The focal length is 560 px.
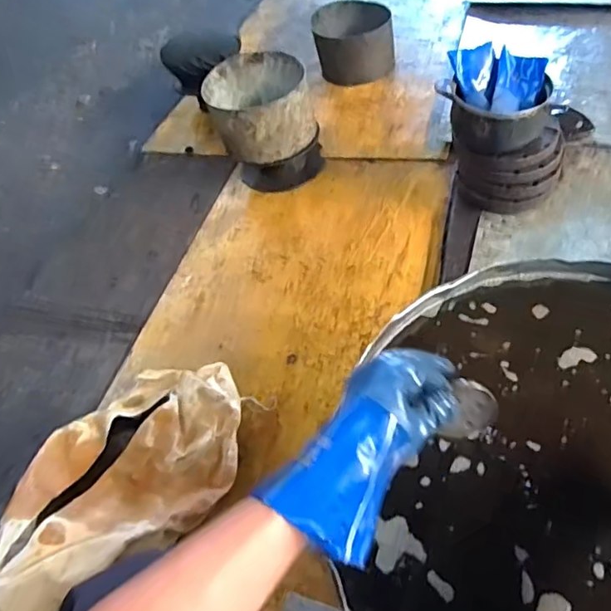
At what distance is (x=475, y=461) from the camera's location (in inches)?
24.46

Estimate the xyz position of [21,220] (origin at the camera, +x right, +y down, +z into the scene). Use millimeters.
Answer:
(-815, -255, 1719)

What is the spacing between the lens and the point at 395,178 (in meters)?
1.541

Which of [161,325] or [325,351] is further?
[161,325]

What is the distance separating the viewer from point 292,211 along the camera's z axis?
5.102 feet

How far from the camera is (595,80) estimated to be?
1.659m

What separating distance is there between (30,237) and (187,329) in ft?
2.104

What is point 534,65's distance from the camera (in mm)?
1206

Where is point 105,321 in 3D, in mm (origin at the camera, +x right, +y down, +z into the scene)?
(-471, 32, 1412)

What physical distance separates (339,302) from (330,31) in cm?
115.7

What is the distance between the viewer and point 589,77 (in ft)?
5.495

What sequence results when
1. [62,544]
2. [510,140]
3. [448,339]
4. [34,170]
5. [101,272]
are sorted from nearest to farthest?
1. [448,339]
2. [62,544]
3. [510,140]
4. [101,272]
5. [34,170]

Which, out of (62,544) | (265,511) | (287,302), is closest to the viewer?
(265,511)

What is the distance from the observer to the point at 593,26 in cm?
188.1

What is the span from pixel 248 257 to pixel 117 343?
1.211 feet

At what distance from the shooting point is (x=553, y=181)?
1354 millimetres

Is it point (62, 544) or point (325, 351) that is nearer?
point (62, 544)

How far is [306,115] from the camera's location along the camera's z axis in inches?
58.96

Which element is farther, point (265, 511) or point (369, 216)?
point (369, 216)

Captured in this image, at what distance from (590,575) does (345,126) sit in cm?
149.7

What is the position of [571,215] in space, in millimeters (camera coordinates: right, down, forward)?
(672, -227, 1315)

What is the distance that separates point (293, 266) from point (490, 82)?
0.660 metres

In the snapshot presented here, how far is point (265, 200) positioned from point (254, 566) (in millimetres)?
1268
